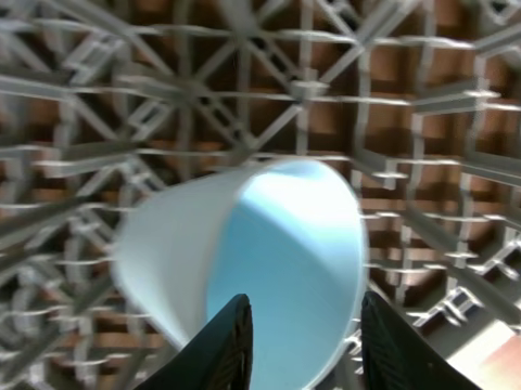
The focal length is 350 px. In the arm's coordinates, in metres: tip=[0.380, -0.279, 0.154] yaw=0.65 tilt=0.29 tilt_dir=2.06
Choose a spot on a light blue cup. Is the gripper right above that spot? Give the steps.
Light blue cup: at (252, 231)
Where the gripper would land: (292, 256)
Offset right in the image ≈ -0.018 m
Offset up in the image ≈ 0.008 m
Image right, in the arm's axes = (cos(yaw), sin(yaw)) = (cos(0.65), sin(0.65)) = (0.796, 0.605)
Image up, in the arm's axes = (-sin(yaw), cos(yaw)) = (-0.605, 0.796)
Move = offset right · image right + offset up · image up = -0.018 · (0.796, 0.605) + 0.008 · (-0.605, 0.796) = (-0.019, -0.005) m
Target = tip + move = (0.380, -0.279) + (-0.019, -0.005) = (0.361, -0.284) m
Distance to move = √((-0.019)² + (-0.005)²) = 0.01965 m
Lined up (within 0.02 m)? 0.01965 < 0.02, so yes
